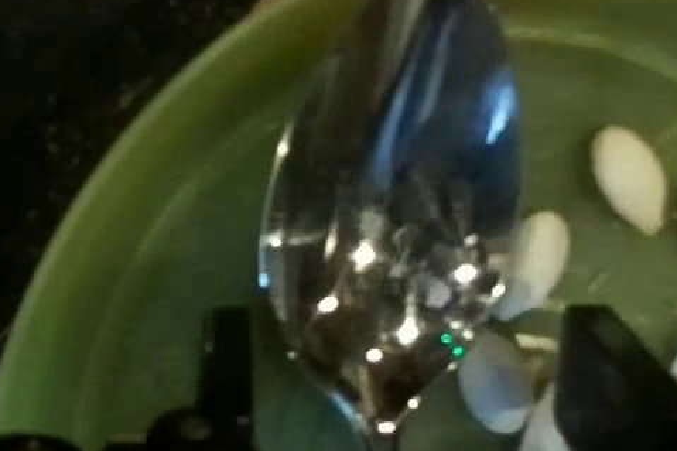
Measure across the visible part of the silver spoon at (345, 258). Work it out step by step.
Actual size ≈ 3.9 cm
Edge pixels: (258, 246), (506, 282)
Size in the image = √((506 - 258)² + (282 - 246)²) = 251 px
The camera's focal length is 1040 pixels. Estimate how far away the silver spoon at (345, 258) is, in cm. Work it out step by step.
Distance = focal length · actual size / size in the image = 1040 · 3.9 / 251 = 16.2 cm
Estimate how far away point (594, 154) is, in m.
0.184
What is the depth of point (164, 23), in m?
0.166
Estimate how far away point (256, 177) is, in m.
0.171
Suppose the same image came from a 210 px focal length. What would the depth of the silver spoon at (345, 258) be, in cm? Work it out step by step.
Distance = focal length · actual size / size in the image = 210 · 3.9 / 251 = 3.3 cm
